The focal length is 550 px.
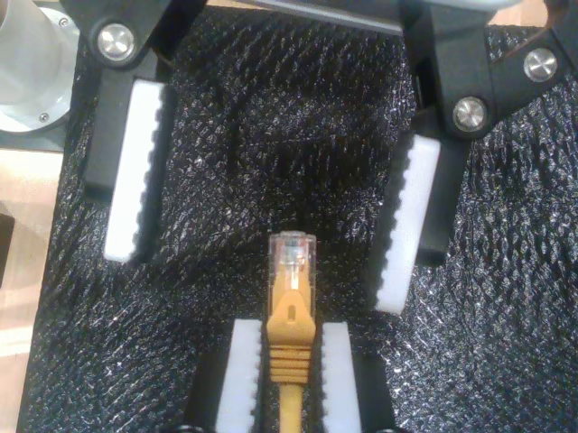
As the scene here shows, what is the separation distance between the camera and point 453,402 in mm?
215

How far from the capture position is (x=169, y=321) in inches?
15.40

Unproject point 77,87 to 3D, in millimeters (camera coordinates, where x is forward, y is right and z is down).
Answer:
(423, -167, -97)

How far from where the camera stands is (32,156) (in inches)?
19.82

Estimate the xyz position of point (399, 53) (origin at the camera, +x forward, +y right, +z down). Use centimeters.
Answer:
(40.5, 7.6, -11.8)

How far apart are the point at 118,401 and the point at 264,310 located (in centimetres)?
19.2

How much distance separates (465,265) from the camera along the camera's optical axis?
38.1 cm

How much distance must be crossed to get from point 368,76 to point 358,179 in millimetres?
78

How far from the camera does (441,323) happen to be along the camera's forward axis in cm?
37.8

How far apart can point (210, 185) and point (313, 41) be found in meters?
0.132

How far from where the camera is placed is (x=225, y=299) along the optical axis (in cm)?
39.0

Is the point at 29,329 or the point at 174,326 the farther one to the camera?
the point at 29,329

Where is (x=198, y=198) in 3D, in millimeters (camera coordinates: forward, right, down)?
(401, -71, -11)

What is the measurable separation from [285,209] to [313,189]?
2.5cm

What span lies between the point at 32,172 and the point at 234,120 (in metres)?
0.216

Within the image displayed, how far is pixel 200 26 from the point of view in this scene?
0.421m

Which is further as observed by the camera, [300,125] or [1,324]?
[1,324]

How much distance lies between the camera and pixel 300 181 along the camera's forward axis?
39.7cm

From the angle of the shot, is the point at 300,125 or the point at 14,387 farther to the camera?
the point at 14,387

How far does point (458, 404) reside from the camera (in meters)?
0.209
